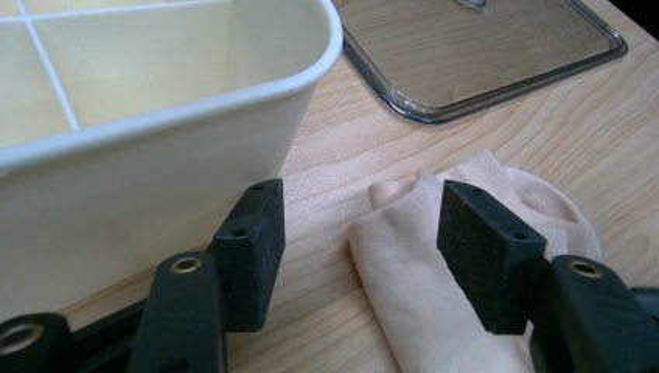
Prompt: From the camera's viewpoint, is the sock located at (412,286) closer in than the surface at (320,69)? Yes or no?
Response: no

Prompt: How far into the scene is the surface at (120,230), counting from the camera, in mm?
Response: Estimated at 76 mm.

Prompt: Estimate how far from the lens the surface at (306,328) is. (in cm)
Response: About 11.7 cm.

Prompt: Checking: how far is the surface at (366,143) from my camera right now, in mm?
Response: Its depth is about 167 mm.

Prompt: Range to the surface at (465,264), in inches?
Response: 3.3 in or so.

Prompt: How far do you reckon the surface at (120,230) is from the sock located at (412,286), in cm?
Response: approx 9.8 cm

